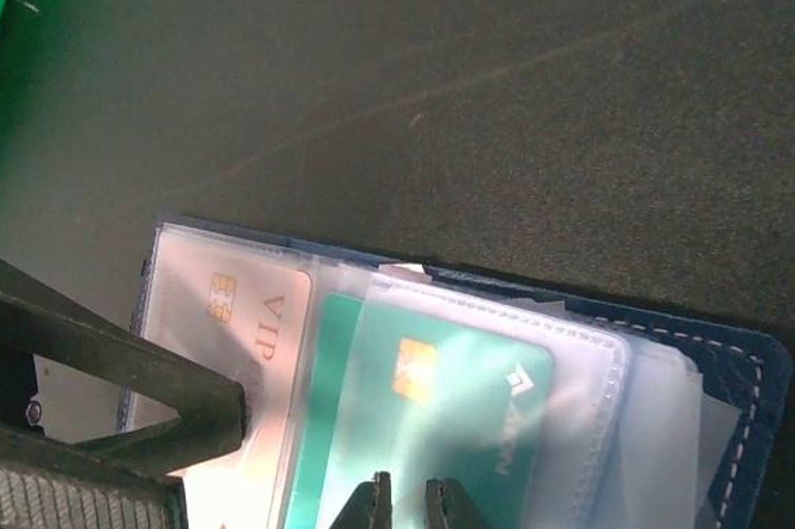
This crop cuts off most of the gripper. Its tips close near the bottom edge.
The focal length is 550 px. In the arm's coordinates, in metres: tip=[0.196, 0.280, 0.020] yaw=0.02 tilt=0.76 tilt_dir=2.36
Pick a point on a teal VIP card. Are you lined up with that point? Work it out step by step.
Teal VIP card: pixel (420, 397)
Spot straight below the gripper: (424, 503)
Gap right in the picture ≈ -0.001 m
Gap up in the picture ≈ 0.020 m
Picture right, in the arm's axes = (cos(yaw), sin(yaw)) = (cos(0.02), sin(0.02)) = (1.000, 0.020)
Picture up, in the arm's axes = (-sin(yaw), cos(yaw)) = (-0.020, 1.000)
Move = gap right × picture right + gap up × picture up = -0.001 × (1.000, 0.020) + 0.020 × (-0.020, 1.000) = (-0.001, 0.020) m
Target = tip + move = (0.196, 0.280) + (-0.001, 0.020) = (0.195, 0.300) m
Distance to move = √((-0.001)² + 0.020²) = 0.02002 m
Lined up (within 0.02 m)? 0.02002 ≥ 0.02, so no
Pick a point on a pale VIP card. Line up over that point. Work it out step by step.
Pale VIP card: pixel (225, 308)
Spot straight below the gripper: (424, 503)
Gap right in the picture ≈ -0.056 m
Gap up in the picture ≈ 0.039 m
Picture right, in the arm's axes = (cos(yaw), sin(yaw)) = (cos(0.02), sin(0.02)) = (1.000, 0.020)
Picture up, in the arm's axes = (-sin(yaw), cos(yaw)) = (-0.020, 1.000)
Move = gap right × picture right + gap up × picture up = -0.056 × (1.000, 0.020) + 0.039 × (-0.020, 1.000) = (-0.057, 0.038) m
Target = tip + move = (0.196, 0.280) + (-0.057, 0.038) = (0.139, 0.318) m
Distance to move = √((-0.057)² + 0.038²) = 0.069 m
Already lined up (within 0.02 m)? 0.069 ≥ 0.02, so no
